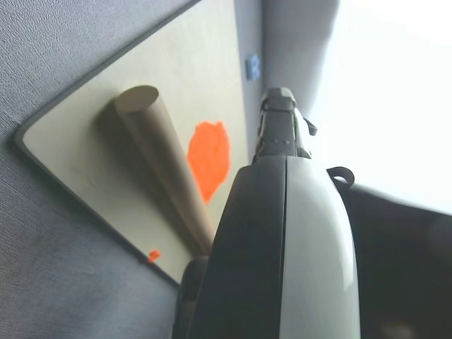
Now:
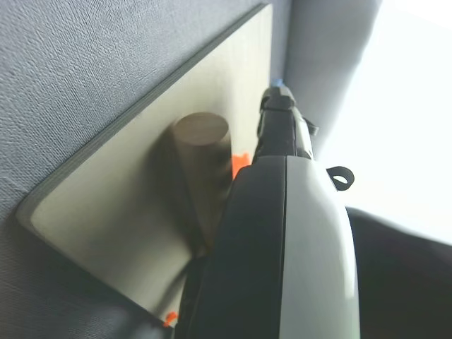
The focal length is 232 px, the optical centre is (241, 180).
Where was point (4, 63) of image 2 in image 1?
out of view
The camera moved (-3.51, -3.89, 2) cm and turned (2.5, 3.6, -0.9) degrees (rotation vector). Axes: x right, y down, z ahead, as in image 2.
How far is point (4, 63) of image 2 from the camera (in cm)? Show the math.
In image 1: out of view, so can't triangulate
Estimated depth: about 4.8 cm
